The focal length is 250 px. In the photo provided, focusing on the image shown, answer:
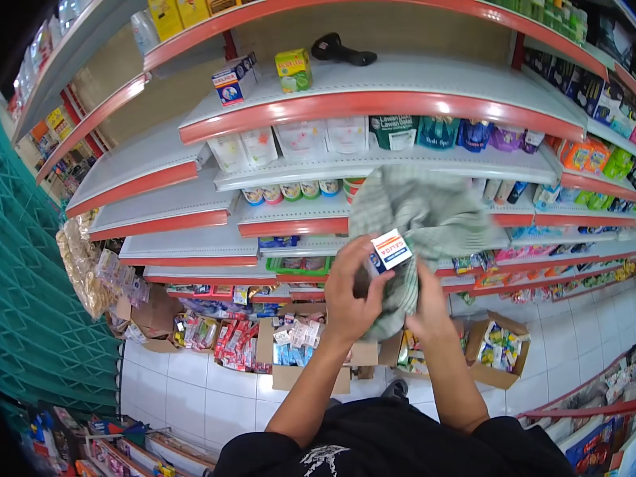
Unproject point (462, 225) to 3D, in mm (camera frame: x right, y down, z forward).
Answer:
(200, -19, 298)

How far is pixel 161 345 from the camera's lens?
4.752 ft

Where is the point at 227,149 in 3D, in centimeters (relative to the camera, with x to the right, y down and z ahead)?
(-21.1, -20.4, 50.7)

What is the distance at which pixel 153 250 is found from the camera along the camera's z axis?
937mm

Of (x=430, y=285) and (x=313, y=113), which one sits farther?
(x=313, y=113)

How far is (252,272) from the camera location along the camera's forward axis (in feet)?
2.971

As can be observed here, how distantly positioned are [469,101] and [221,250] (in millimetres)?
877

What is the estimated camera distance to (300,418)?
29.7 centimetres

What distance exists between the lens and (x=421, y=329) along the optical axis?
288 millimetres

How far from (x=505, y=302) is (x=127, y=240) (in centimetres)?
224.2

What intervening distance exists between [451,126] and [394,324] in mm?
424

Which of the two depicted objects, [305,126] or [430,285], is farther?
[305,126]

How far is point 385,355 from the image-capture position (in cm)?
114.6

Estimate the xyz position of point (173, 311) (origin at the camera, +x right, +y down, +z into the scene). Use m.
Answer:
(-1.013, 0.491, 1.424)

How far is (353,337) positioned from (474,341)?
113.6cm

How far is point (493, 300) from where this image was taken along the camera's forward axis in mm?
1188

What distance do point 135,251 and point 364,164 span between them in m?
1.155

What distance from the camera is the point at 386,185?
316mm

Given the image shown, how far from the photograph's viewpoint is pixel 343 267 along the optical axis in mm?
266

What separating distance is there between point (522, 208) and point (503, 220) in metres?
0.125
